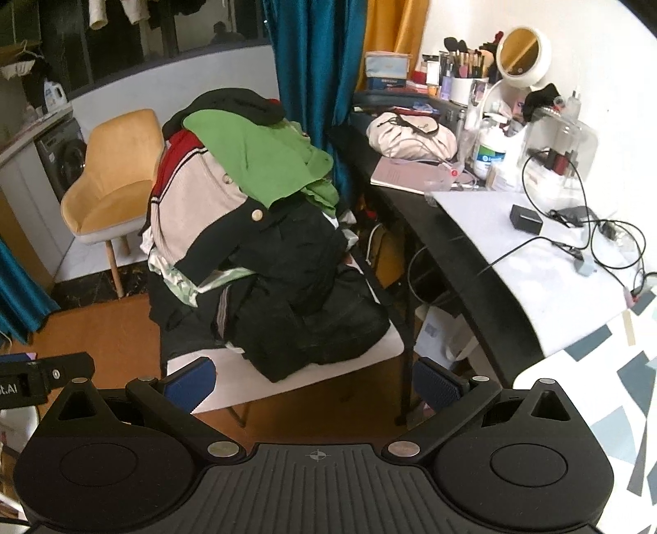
Which one is less deep in the scene, pixel (162,143) or the table at (513,255)? Reply in plain English. Answer 'skip' if you can't see it. Answer: That would be the table at (513,255).
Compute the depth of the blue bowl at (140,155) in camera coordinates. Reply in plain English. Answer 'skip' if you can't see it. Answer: skip
